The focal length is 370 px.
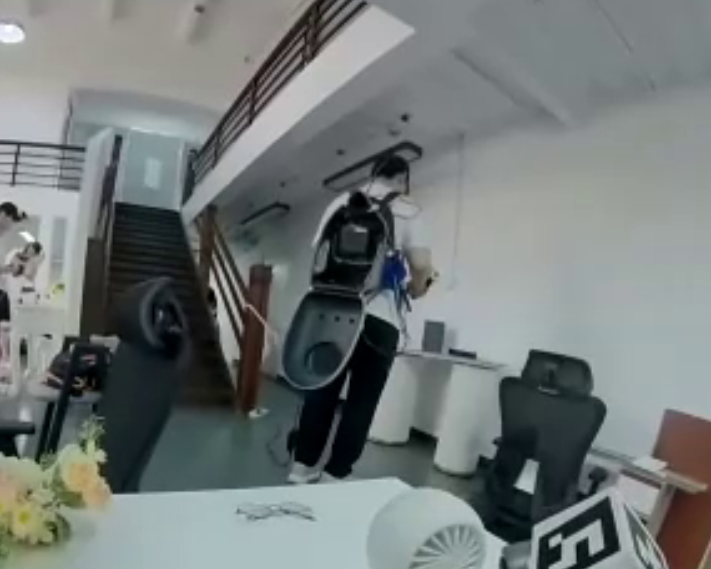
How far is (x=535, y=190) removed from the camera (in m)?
2.854

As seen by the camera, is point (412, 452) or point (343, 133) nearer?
point (412, 452)

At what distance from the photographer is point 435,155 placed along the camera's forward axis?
12.095 feet

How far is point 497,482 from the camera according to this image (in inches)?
71.87

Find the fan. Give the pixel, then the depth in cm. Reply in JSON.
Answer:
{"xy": [440, 542], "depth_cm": 18.1}

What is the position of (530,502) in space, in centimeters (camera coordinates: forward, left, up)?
(165.1, -91.6, -97.7)

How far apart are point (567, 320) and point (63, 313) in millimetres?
3609

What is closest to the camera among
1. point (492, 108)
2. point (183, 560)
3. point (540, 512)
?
point (183, 560)

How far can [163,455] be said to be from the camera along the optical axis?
1752mm

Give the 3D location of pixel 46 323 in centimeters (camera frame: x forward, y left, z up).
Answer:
(232.8, 236.1, -14.3)

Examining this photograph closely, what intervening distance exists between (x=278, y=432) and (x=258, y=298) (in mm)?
1173

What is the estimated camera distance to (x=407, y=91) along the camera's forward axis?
2.919 m

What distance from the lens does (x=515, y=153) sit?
119.56 inches

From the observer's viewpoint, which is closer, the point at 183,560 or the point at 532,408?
the point at 183,560

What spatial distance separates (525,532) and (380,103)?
303.4 centimetres

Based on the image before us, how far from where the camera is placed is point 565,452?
5.412 feet

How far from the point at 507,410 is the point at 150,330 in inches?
71.05

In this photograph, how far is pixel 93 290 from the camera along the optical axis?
96.01 inches
